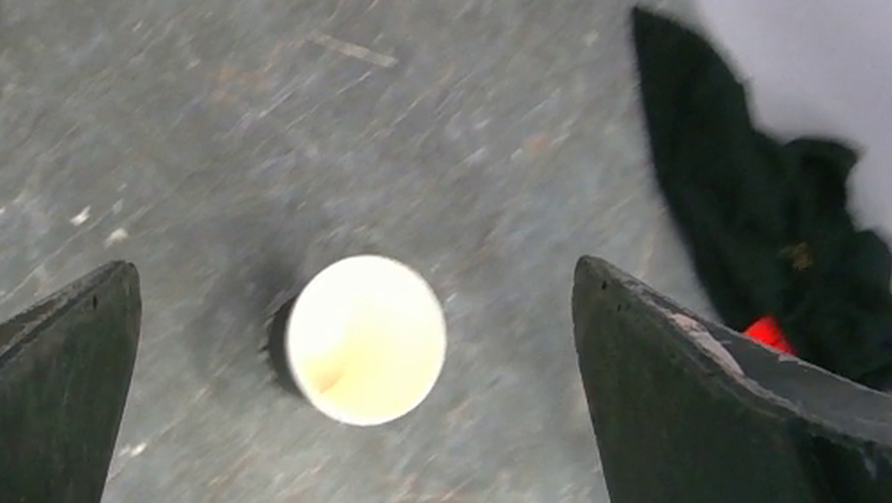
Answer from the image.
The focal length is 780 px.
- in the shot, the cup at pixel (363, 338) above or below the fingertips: below
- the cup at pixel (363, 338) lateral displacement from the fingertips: 0.3 cm to the right
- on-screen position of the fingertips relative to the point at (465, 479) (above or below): above
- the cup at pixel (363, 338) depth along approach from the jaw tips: 12.2 cm
